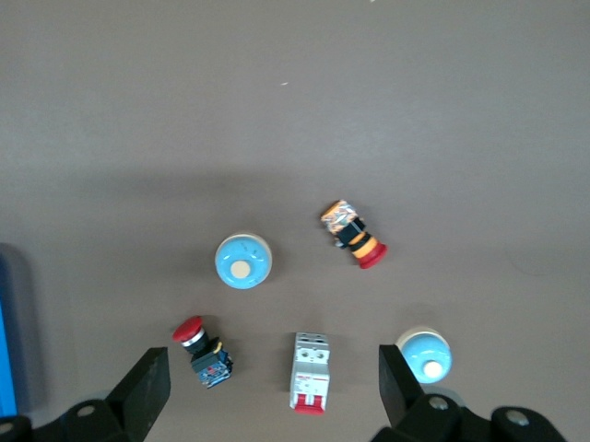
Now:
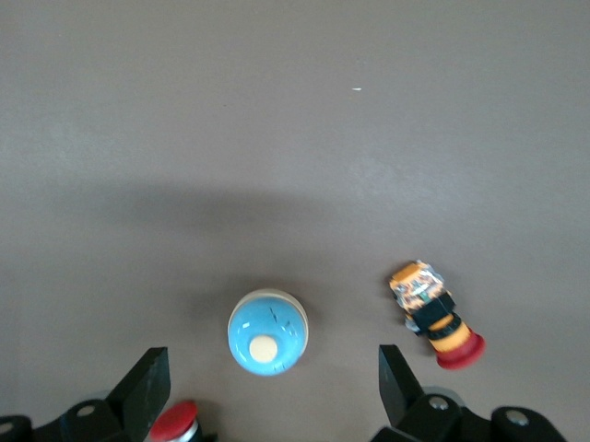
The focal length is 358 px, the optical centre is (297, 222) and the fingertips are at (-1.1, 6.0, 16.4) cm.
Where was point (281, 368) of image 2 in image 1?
[255, 282]
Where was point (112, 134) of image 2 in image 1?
[111, 135]
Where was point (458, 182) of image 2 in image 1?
[362, 142]
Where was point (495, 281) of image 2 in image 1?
[393, 207]
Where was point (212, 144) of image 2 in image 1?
[186, 134]
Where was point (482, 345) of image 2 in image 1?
[385, 250]
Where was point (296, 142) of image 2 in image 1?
[246, 126]
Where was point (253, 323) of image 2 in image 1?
[232, 255]
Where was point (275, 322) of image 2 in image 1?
[246, 252]
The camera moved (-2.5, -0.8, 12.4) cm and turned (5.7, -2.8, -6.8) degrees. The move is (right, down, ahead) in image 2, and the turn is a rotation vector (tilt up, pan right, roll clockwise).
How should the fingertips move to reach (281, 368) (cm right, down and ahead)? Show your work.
Same point in image 1: (255, 282)
Lens distortion: small
Without the rotation = (255, 282) rotated by (-5.7, 2.8, 6.8) degrees = (263, 314)
Parallax in y = 314 - 368 = -54 px
Pixels from centre = 314 - 222 = 92 px
Depth = (focal length * move down - pixels from centre * move ahead) / parallax = (358 * (-0.8) - 92 * 12.4) / (-54) = (-286.4 - 1140.8) / (-54) = -1427.2 / (-54) = 26.4 cm
Right of the camera = (x - centre x) * depth / focal length = (281 - 297) * 26.4 / 358 = -1.2 cm
Down from the camera = (y - centre y) * depth / focal length = (368 - 222) * 26.4 / 358 = 10.8 cm
Offset = (right, down, depth) - fingertips = (-1.2, 10.8, 26.4) - (-1.1, 6.0, 16.4) = (-0.1, 4.8, 10.0) cm
If I closed now, would that point be between the fingertips? no
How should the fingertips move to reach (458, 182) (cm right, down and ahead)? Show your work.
Same point in image 1: (362, 142)
Lens distortion: small
Without the rotation = (362, 142) rotated by (-5.7, 2.8, 6.8) degrees = (386, 187)
Parallax in x = 386 - 458 = -72 px
Pixels from centre = 386 - 297 = 89 px
Depth = (focal length * move right - pixels from centre * move ahead) / parallax = (358 * (-2.5) - 89 * 12.4) / (-72) = (-895 - 1103.6) / (-72) = -1998.6 / (-72) = 27.8 cm
Right of the camera = (x - centre x) * depth / focal length = (458 - 297) * 27.8 / 358 = 12.5 cm
Down from the camera = (y - centre y) * depth / focal length = (182 - 222) * 27.8 / 358 = -3.1 cm
Offset = (right, down, depth) - fingertips = (12.5, -3.1, 27.8) - (-1.1, 6.0, 16.4) = (13.6, -9.1, 11.4) cm
If I closed now, would that point be between the fingertips? no
